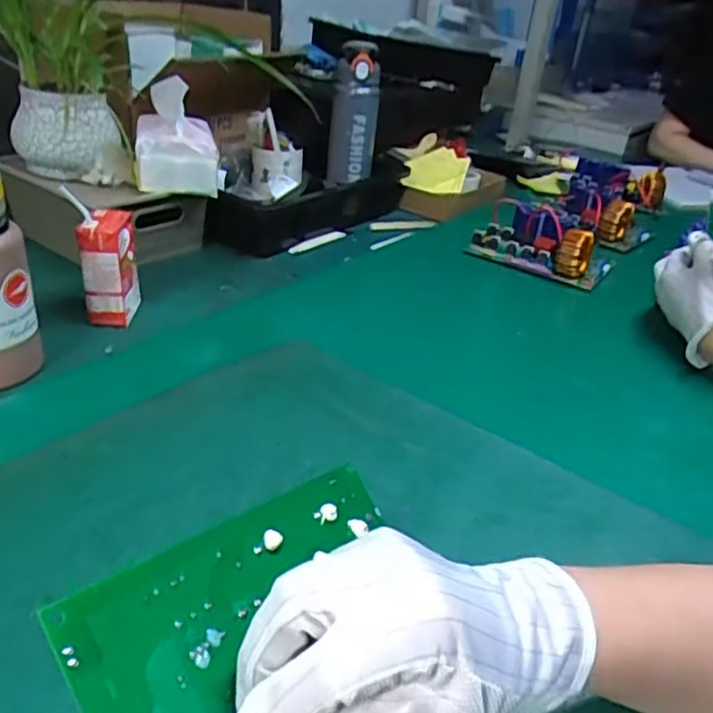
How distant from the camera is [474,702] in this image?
23.0 cm

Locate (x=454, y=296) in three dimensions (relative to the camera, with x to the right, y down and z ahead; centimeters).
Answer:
(14.0, -8.6, 93.4)

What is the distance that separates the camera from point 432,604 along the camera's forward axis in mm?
229

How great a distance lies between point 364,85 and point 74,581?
809mm

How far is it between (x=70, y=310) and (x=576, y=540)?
0.535 metres

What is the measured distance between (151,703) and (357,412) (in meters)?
0.374

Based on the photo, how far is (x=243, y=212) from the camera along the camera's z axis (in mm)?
844

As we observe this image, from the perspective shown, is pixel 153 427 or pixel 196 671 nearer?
pixel 196 671

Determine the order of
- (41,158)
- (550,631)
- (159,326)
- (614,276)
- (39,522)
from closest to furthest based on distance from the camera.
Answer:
(550,631)
(39,522)
(159,326)
(41,158)
(614,276)

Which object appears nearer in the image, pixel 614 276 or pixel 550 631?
pixel 550 631

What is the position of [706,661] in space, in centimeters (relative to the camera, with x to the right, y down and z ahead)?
(16.3, 14.3, 30.4)

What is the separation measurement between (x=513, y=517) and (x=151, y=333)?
415 millimetres

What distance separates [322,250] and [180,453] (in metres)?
0.455

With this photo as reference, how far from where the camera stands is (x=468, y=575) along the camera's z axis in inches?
10.30

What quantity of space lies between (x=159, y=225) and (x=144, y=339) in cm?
19.2

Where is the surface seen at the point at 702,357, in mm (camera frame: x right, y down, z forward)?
(374, 1, 701)

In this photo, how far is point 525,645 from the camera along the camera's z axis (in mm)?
253

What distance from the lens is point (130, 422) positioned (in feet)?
1.704

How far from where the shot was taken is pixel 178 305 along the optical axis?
0.738 metres

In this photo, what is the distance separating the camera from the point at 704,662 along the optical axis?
0.994ft

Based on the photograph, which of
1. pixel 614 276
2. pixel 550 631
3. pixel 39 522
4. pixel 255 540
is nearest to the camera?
pixel 550 631

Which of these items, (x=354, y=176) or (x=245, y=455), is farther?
(x=354, y=176)

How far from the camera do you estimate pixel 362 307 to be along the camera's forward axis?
904mm
